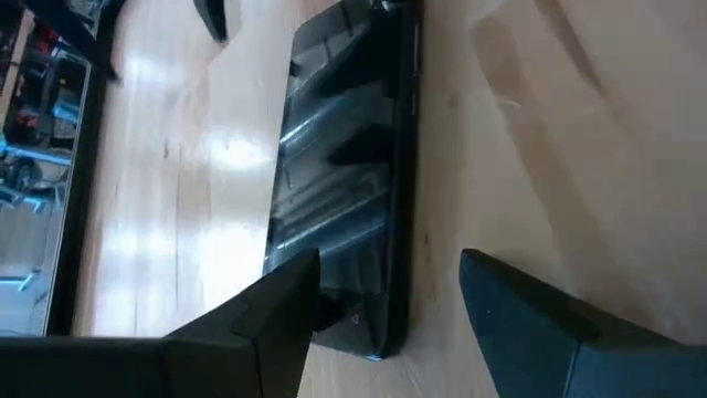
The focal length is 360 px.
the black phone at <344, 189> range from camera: 13.0 cm
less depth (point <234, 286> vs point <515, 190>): point <515, 190>
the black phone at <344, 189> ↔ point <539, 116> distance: 6.6 cm
